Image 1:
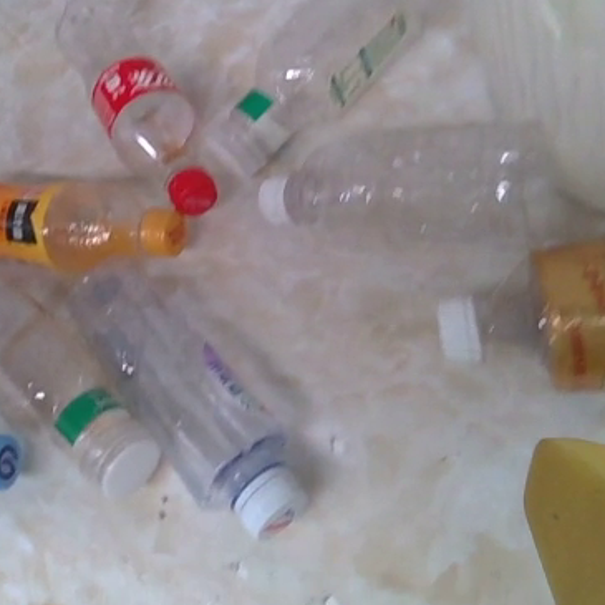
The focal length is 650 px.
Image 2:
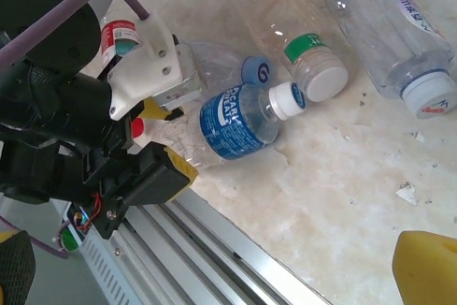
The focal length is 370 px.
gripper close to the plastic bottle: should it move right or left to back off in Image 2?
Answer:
Left
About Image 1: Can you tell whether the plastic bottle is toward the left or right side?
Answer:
Left
